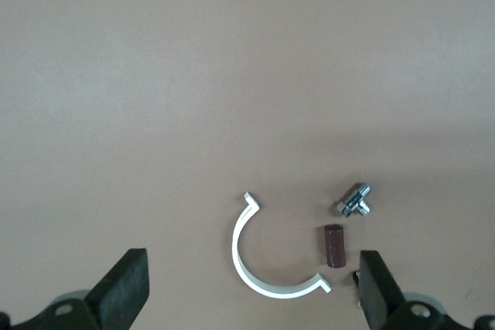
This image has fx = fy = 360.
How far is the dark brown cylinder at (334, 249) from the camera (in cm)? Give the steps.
Physical size ≈ 6.6 cm
Edge pixels: (333, 224), (336, 267)
Size in the image = √((336 − 333)² + (267 − 224)²) = 43 px
Depth = focal length × physical size ÷ size in the image = 360 × 6.6 ÷ 43 = 55.3 cm
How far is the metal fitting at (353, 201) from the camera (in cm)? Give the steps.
Physical size ≈ 4.1 cm
Edge pixels: (353, 186), (353, 212)
Size in the image = 212 − 186 = 26 px
Depth = focal length × physical size ÷ size in the image = 360 × 4.1 ÷ 26 = 56.8 cm
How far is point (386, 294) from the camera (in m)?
0.116
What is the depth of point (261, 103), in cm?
54.7
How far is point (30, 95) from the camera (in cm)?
51.7
